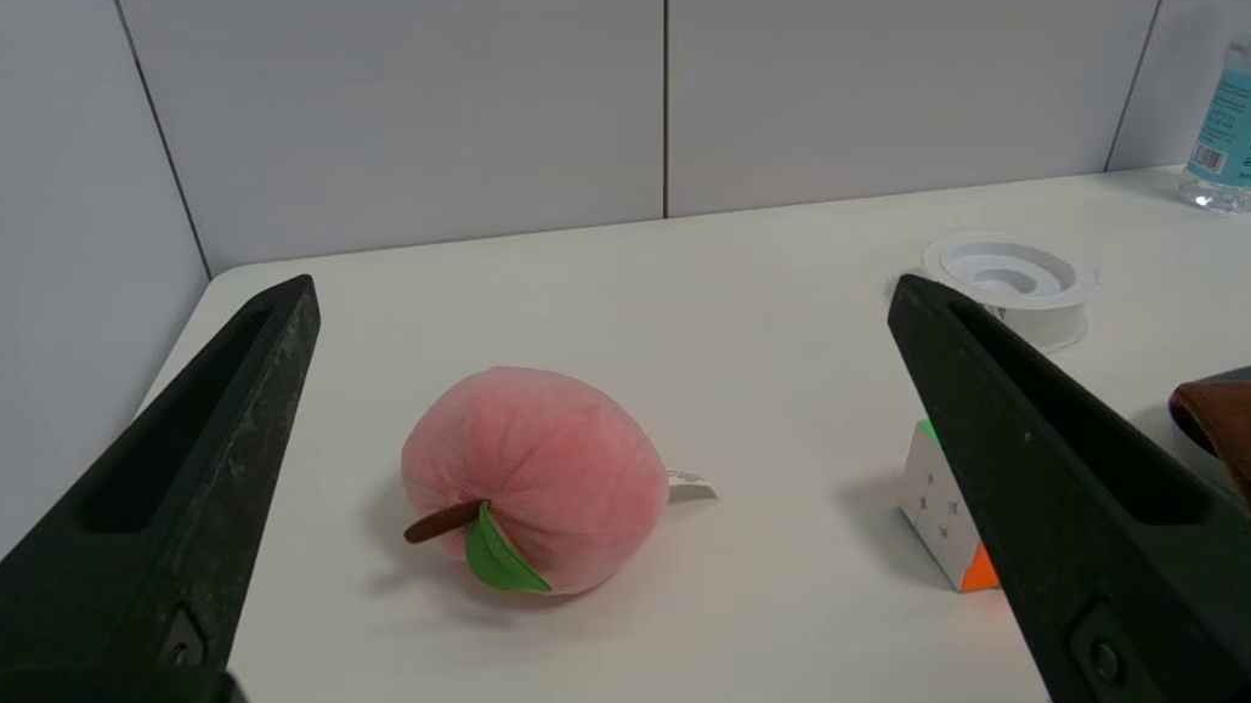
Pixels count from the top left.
<question>Check whether the width of the pink peach is under 5.7 cm.</question>
<answer>nope</answer>
<question>Straight-line distance, the pink peach near (533,477) to the towel near (1250,437)?</question>
<answer>32.3 cm</answer>
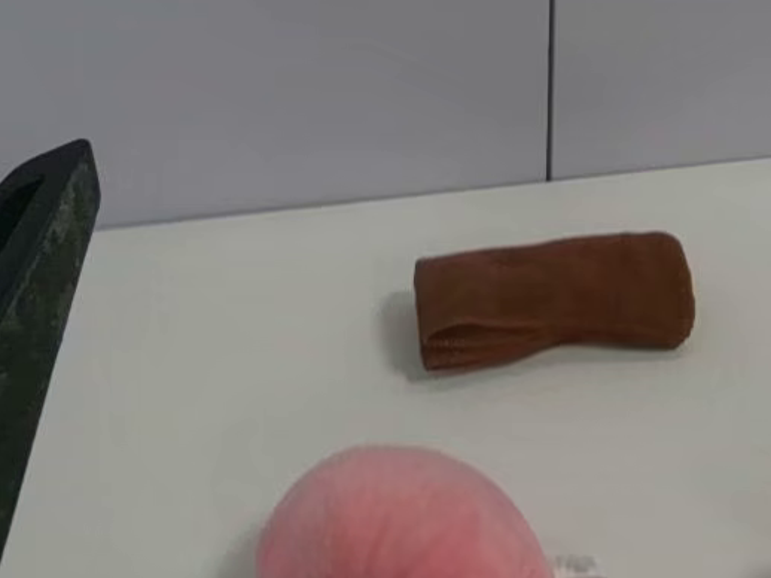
<question>Check whether the width of the towel is under 10 cm.</question>
<answer>yep</answer>
